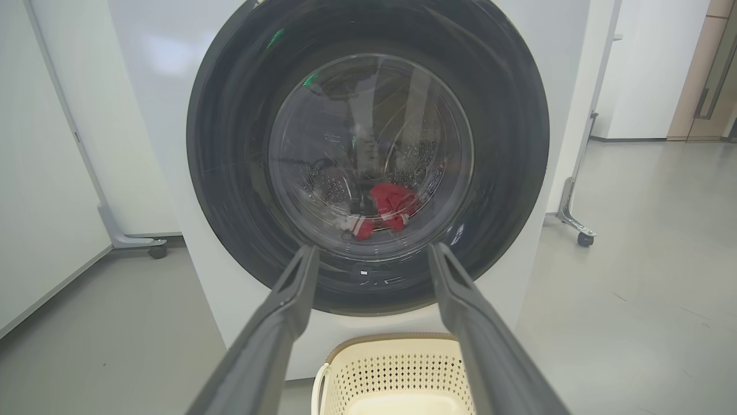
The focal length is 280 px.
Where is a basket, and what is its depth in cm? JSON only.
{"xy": [398, 369], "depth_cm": 50.0}
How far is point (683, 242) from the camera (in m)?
1.001
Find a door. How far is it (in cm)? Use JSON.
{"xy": [230, 173], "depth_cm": 35.0}
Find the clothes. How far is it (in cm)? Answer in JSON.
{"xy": [391, 202], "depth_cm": 49.2}
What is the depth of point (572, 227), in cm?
113.4
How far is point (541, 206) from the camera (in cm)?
43.3
